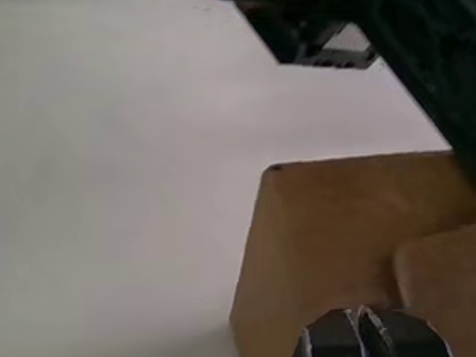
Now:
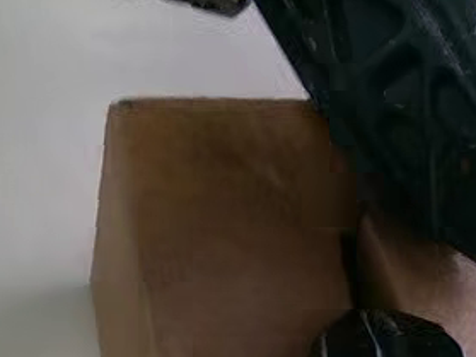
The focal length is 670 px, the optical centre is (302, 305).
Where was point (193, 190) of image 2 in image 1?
[325, 234]
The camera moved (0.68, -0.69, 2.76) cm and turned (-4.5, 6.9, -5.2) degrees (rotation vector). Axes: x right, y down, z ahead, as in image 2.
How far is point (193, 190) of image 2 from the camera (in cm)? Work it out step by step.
Match in image 1: (325, 234)
Lens distortion: small
Corrected for the turn = (325, 234) rotated by (4.5, -6.9, 5.2) degrees = (253, 179)
Disparity in x = 253 - 193 = 60 px
Pixels from centre = 253 - 302 = -49 px
Depth = (focal length * move right - pixels from centre * move ahead) / disparity = (670 * 0.68 - (-49) * 2.76) / 60 = (455.6 - (-135.24)) / 60 = 590.84 / 60 = 9.8 cm
